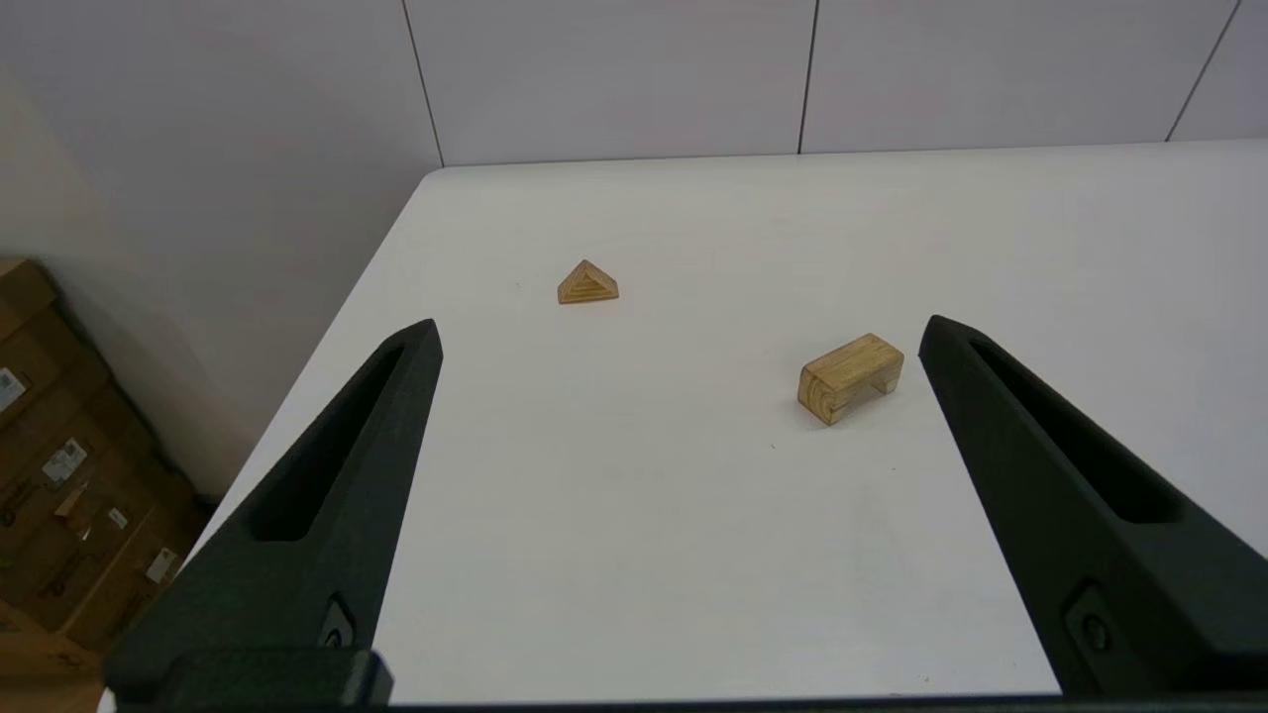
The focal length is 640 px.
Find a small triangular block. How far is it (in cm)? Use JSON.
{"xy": [587, 285], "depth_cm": 50.2}
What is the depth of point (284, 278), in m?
0.820
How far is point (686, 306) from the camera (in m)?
0.497
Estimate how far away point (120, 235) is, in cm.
81.1
